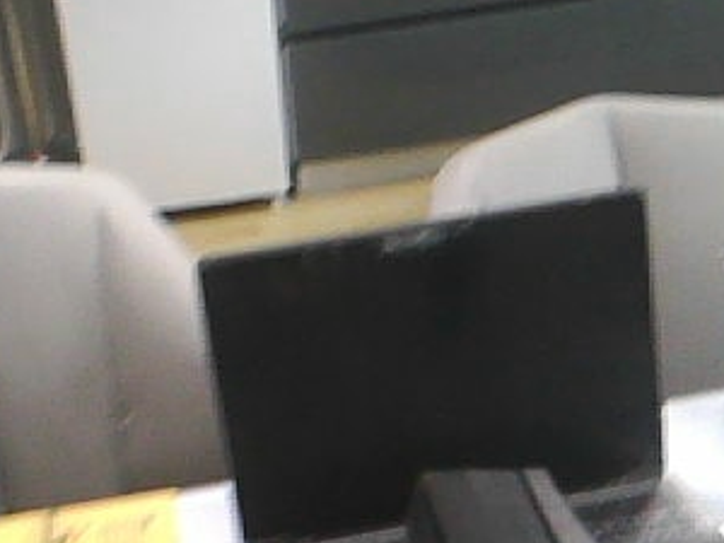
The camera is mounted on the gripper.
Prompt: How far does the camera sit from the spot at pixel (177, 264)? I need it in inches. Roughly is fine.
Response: 42 in

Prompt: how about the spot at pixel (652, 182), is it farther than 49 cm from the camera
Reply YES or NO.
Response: YES

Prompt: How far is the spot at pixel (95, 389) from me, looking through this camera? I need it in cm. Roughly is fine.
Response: 108 cm

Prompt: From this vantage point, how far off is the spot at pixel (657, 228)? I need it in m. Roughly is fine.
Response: 1.10 m

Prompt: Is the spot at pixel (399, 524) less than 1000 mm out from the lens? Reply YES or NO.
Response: YES

